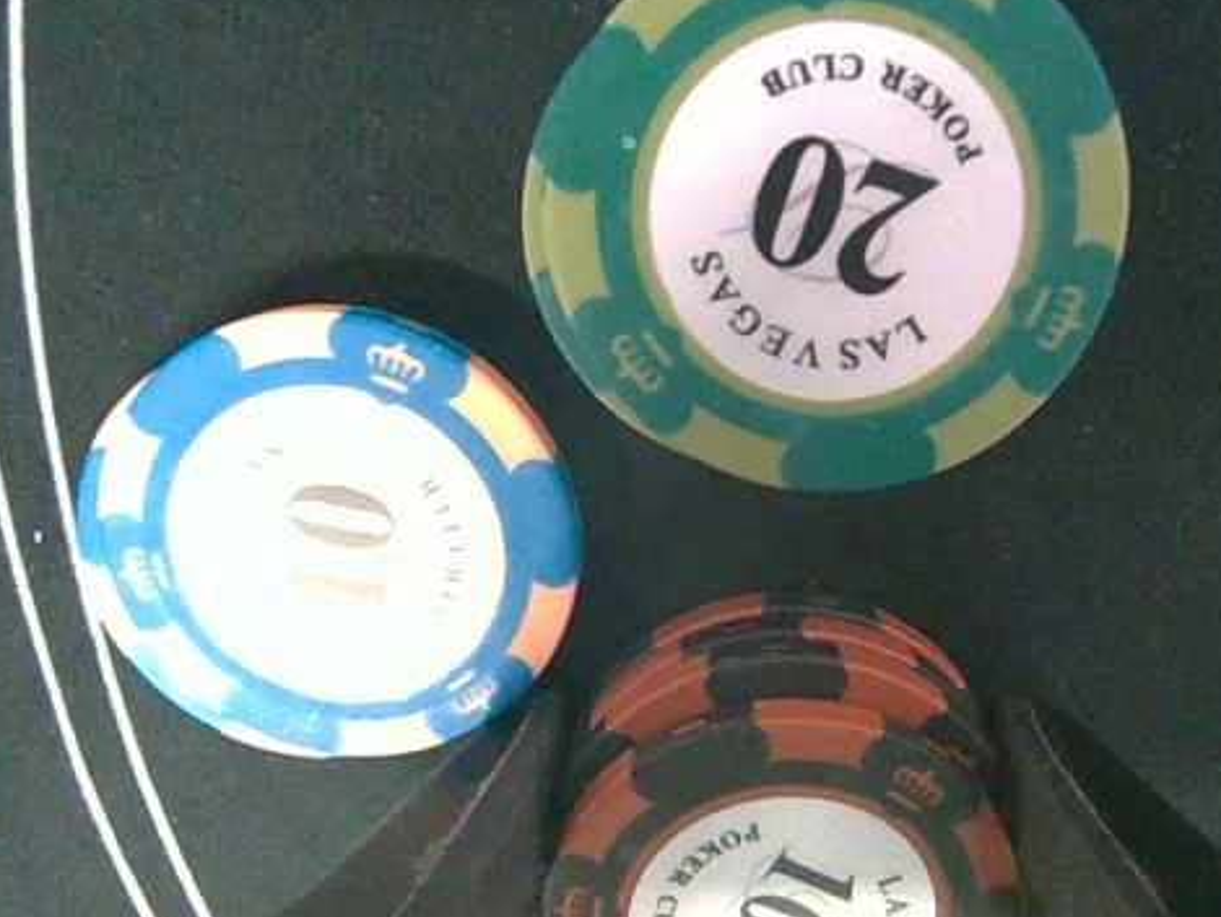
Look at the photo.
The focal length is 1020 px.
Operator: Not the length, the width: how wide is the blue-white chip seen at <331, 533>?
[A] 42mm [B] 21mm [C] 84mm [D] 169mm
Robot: A
